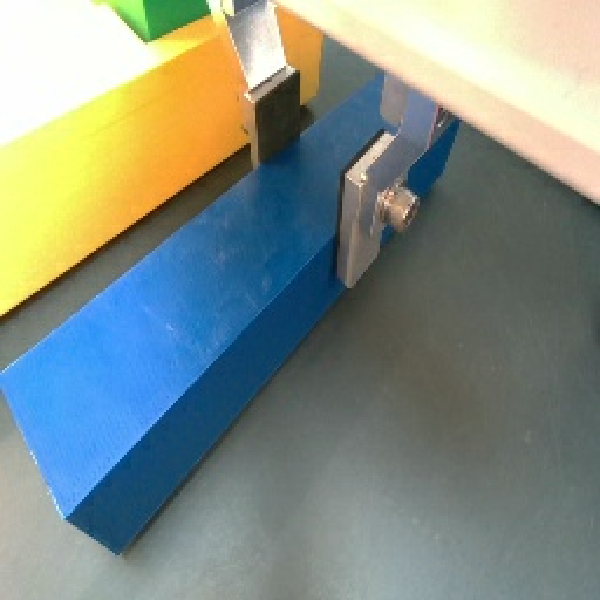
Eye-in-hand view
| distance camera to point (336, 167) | 6in |
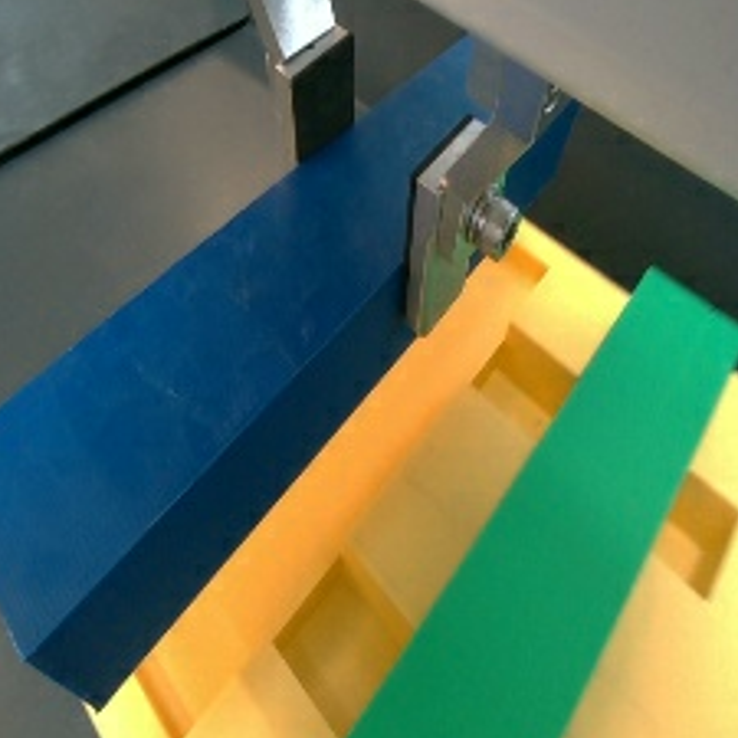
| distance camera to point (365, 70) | 15in |
